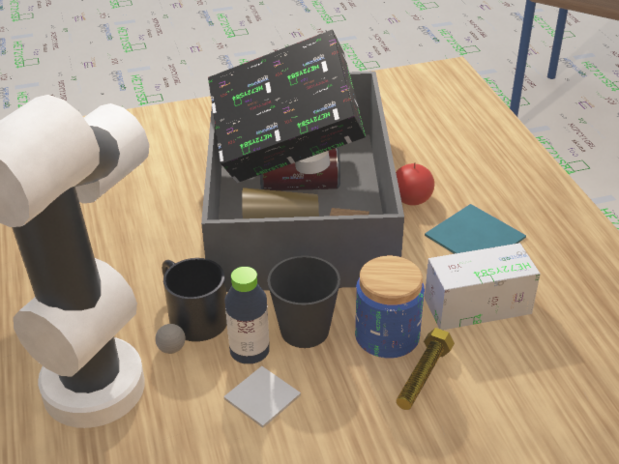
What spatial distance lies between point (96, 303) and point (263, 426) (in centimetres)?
24.1

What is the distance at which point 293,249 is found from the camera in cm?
117.2

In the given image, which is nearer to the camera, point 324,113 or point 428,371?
point 428,371

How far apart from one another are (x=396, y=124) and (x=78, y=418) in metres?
0.772

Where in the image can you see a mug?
(195, 310)

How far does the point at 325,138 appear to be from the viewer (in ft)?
4.130

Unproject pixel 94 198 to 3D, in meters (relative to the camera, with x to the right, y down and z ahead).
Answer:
(-0.274, -0.042, 1.134)

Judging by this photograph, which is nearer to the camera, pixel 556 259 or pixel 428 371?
pixel 428 371

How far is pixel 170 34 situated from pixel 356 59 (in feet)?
2.297

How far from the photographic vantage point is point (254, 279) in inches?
41.18

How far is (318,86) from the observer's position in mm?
1269

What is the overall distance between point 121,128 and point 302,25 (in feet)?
7.425

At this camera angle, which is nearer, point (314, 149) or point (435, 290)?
point (435, 290)

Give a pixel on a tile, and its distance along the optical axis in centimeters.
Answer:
(473,231), 130.2 centimeters

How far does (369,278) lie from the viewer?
3.517ft

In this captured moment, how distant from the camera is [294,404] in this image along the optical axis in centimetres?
106.1

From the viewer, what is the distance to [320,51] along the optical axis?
1.296m

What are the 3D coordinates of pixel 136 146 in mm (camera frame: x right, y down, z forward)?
(-224, -111, 1157)

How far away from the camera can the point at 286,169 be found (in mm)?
1341
